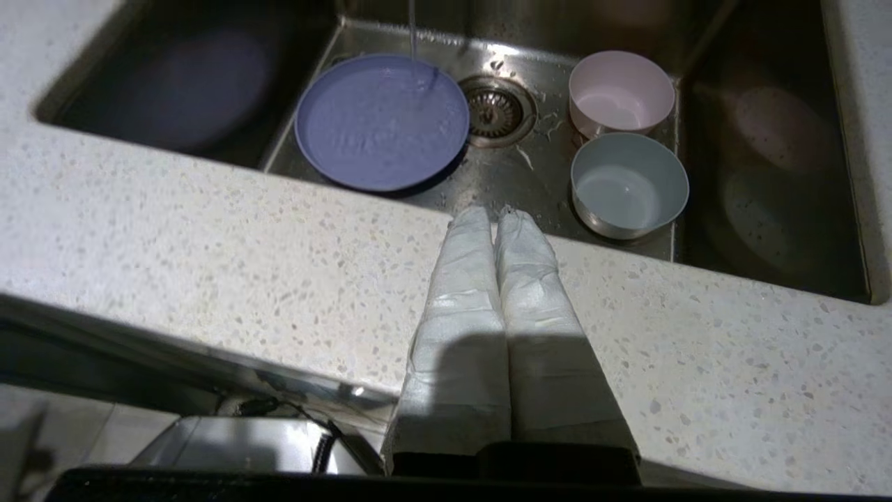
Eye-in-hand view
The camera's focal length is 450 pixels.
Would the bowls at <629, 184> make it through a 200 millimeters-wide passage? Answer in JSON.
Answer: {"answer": true}
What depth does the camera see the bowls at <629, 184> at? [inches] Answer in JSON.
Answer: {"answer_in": 20.3}
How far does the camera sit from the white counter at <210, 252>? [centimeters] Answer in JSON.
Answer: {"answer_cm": 24.1}
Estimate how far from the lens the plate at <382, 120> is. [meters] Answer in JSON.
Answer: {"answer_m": 0.544}
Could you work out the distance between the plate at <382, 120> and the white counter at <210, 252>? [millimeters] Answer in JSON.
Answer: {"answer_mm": 345}
